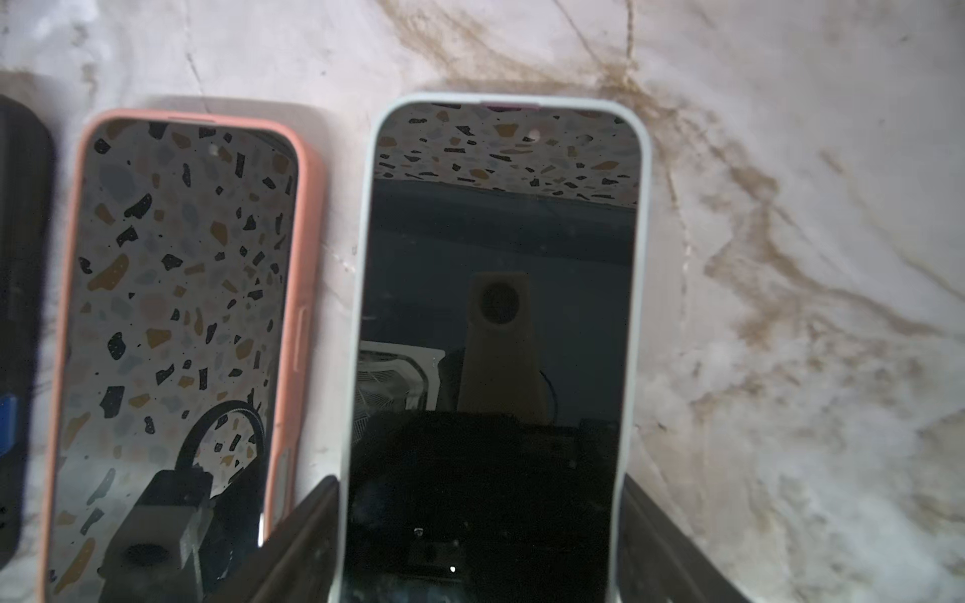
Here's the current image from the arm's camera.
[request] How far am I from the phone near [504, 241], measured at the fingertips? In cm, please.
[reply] 6.7
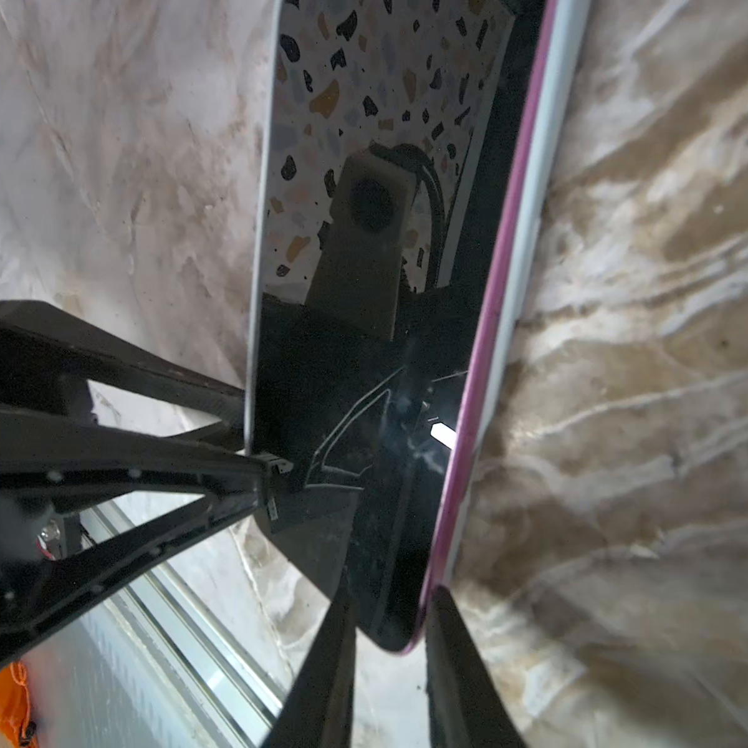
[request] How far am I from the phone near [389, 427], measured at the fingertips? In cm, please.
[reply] 3.8
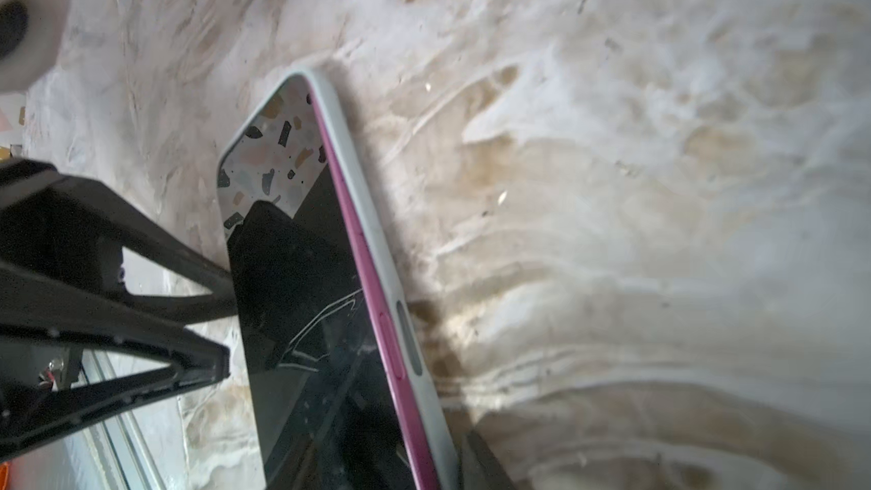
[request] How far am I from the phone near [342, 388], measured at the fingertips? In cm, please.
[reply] 2.2
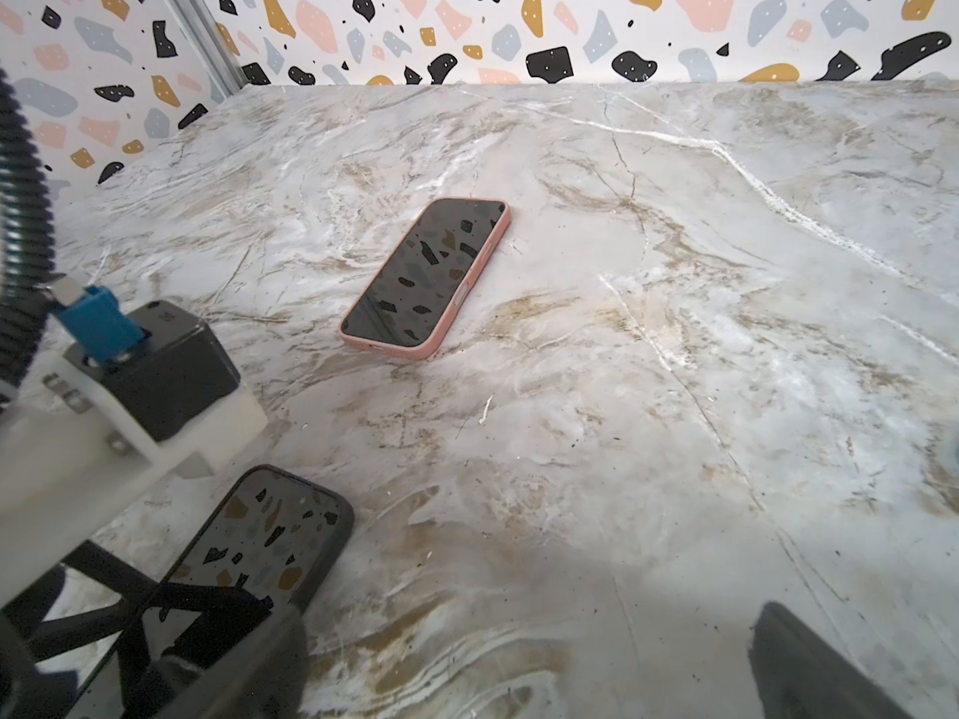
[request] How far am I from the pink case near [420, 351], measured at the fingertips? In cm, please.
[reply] 20.8
